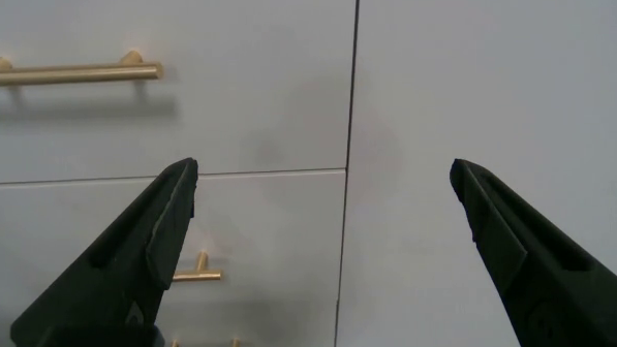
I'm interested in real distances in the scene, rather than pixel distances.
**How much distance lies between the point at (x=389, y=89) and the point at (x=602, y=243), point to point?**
About 38.5 centimetres apart.

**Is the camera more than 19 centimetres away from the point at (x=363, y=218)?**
yes

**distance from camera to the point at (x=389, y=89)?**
Roughly 29.1 centimetres.

